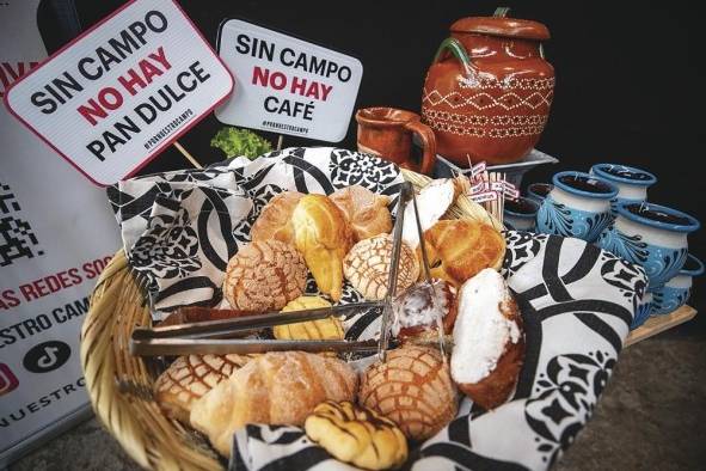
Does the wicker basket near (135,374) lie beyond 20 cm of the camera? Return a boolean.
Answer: True
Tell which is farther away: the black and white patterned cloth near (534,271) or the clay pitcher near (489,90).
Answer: clay pitcher
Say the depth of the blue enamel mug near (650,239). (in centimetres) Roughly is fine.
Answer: 63
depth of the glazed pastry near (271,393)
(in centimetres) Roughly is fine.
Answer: 42
